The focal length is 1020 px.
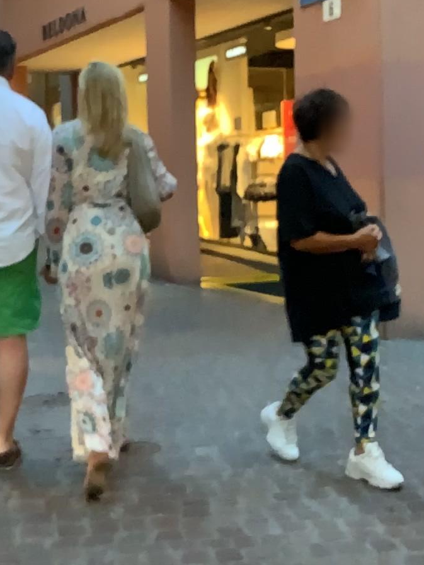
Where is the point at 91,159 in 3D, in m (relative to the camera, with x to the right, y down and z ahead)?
(-0.48, -0.49, 4.02)

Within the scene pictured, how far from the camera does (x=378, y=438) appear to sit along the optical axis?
4.34 m

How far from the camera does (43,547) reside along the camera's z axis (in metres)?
3.31

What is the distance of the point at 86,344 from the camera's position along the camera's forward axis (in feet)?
13.2

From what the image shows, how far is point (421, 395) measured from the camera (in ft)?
16.2

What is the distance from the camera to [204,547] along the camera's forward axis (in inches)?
130

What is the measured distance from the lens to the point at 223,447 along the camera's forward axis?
14.1 ft

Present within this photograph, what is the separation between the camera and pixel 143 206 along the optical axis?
407 centimetres

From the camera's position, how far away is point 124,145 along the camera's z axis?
4.02m

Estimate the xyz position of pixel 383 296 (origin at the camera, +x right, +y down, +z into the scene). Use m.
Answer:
(0.65, 0.05, 3.95)

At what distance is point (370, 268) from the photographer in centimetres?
389

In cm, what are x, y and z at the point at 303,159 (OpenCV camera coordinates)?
(35, -47, 386)
